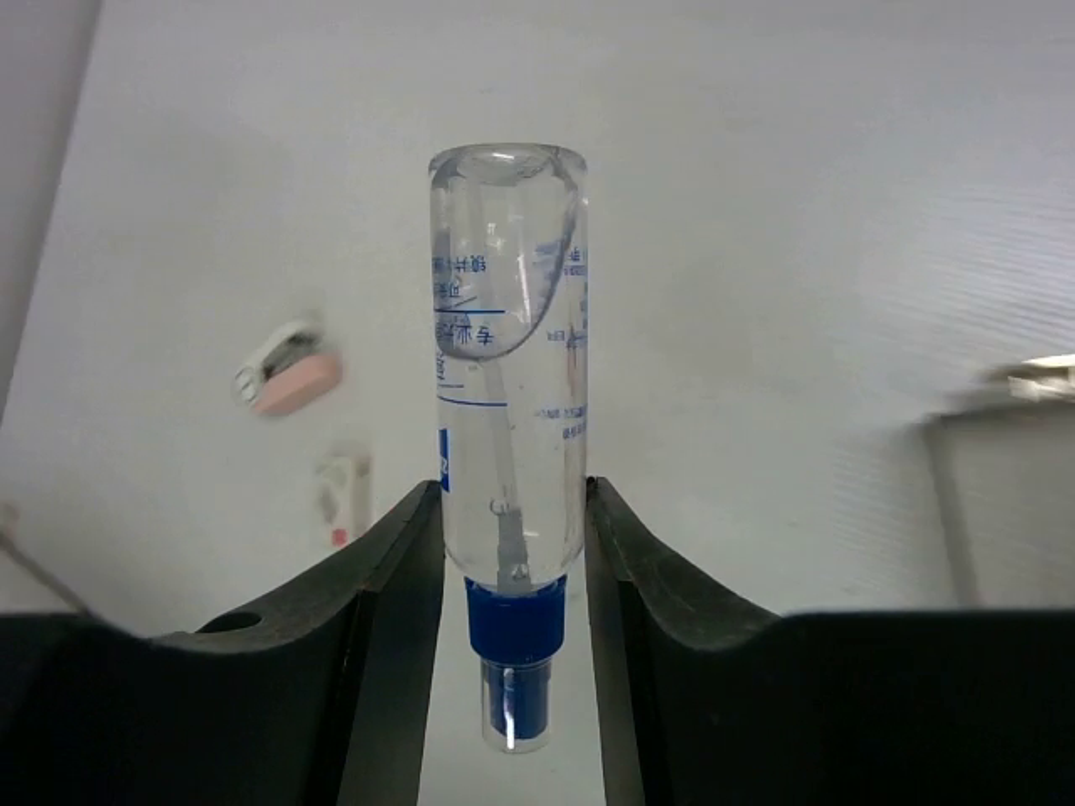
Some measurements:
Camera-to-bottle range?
12.5 centimeters
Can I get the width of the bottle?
3.0 centimeters
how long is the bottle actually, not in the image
13.3 centimeters
